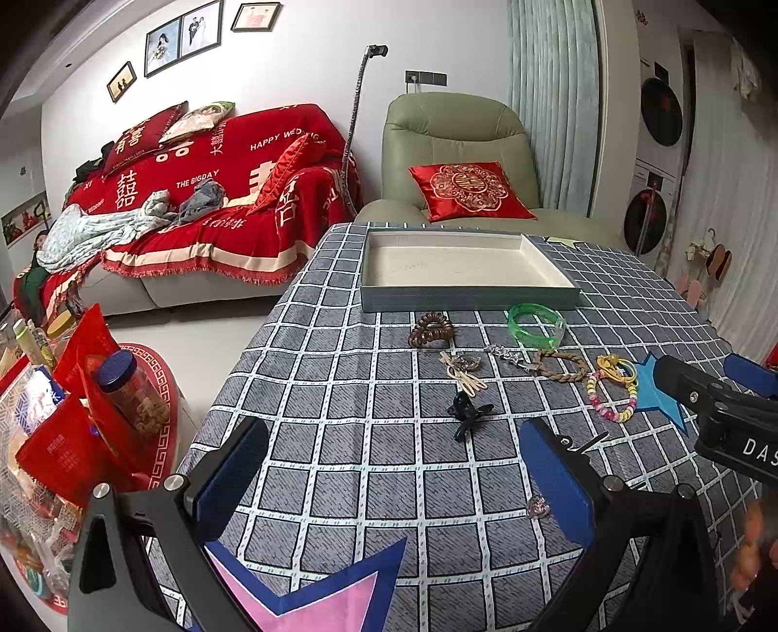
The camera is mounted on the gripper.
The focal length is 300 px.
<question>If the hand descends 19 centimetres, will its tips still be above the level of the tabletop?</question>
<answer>nope</answer>
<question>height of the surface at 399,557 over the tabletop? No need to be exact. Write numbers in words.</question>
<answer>zero centimetres</answer>
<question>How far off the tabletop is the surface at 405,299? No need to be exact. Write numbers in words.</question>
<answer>two centimetres</answer>
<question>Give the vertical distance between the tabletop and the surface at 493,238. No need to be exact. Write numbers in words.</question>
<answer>two centimetres</answer>
